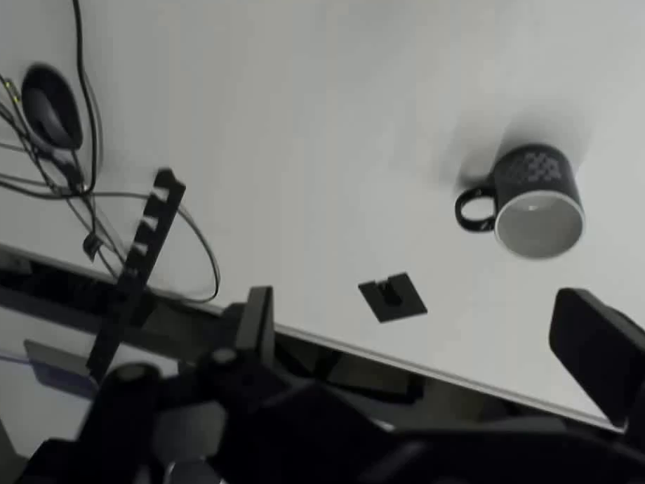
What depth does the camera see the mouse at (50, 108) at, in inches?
Close to 26.7 in.
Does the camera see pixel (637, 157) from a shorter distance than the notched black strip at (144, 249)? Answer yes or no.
Yes
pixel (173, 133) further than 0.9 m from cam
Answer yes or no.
No
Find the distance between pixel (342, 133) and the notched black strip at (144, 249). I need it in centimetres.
roughly 40.3 cm
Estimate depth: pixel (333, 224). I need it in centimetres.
Estimated at 70.9 cm.
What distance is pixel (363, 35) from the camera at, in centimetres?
Around 54.7 cm.
